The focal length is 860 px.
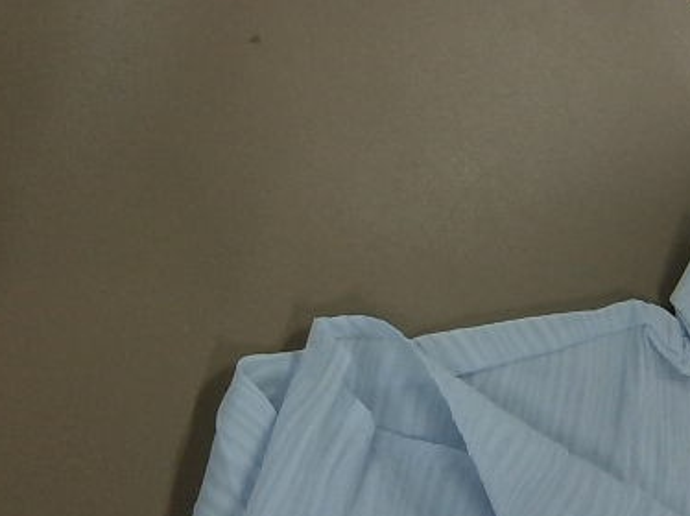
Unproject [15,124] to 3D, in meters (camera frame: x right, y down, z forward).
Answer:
(-0.099, -0.040, 0.257)

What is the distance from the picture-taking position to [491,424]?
278 mm

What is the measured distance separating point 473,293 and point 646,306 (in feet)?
0.239

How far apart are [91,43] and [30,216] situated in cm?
6.0

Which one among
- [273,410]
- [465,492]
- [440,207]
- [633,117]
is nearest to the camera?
[273,410]

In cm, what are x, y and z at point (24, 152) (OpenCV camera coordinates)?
(-9.5, -3.2, 25.6)

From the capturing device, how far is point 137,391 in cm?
25.4

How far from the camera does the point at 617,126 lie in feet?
1.130

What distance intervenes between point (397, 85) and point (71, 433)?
0.161m

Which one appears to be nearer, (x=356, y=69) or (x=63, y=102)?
(x=63, y=102)

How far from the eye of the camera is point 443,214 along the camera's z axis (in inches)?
12.04

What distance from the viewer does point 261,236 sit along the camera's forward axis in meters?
0.279

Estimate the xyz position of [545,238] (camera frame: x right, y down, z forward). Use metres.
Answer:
(0.075, -0.007, 0.320)

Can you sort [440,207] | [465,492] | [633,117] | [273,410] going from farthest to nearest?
[633,117] > [440,207] > [465,492] > [273,410]

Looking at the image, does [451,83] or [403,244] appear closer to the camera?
[403,244]

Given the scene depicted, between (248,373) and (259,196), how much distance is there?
0.058m

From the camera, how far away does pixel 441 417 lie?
28.8 cm

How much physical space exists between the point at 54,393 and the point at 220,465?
5.1cm

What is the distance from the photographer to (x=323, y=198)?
290 millimetres

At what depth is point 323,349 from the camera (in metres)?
0.273

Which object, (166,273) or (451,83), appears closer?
(166,273)

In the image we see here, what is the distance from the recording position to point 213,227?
0.896ft

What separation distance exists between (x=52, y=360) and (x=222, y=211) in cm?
6.8
